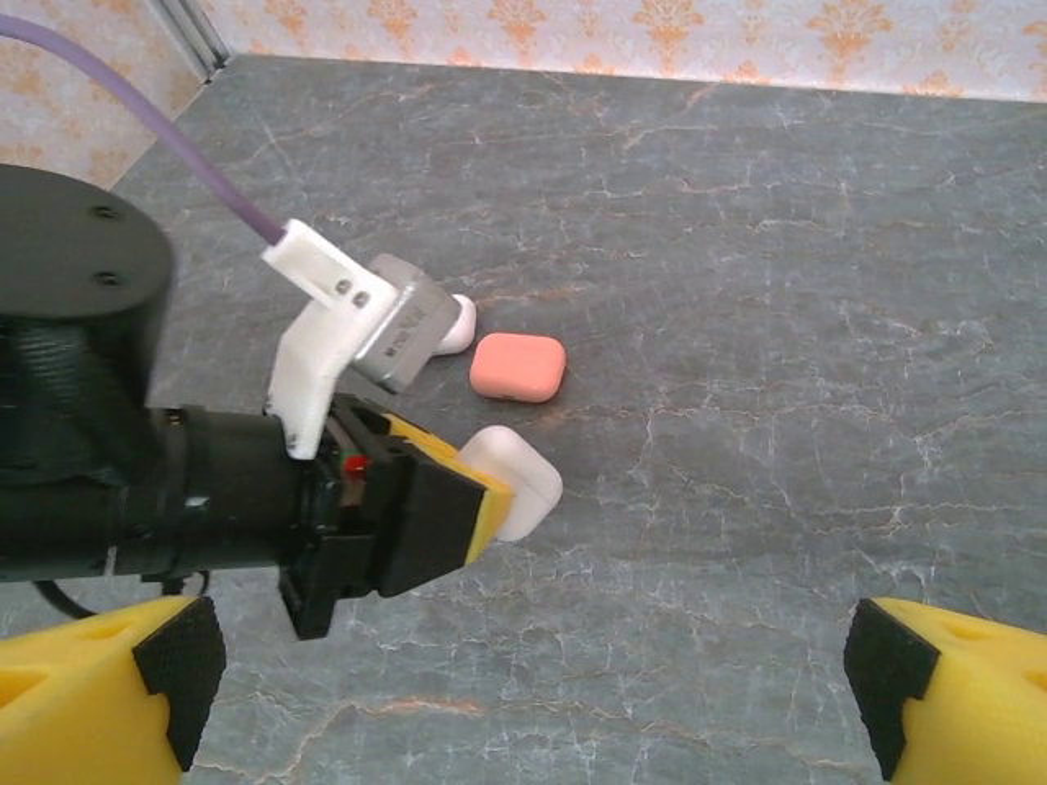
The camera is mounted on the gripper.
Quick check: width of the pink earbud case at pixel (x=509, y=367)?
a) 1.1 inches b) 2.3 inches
b

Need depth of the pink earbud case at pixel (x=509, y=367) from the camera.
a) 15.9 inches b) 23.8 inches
a

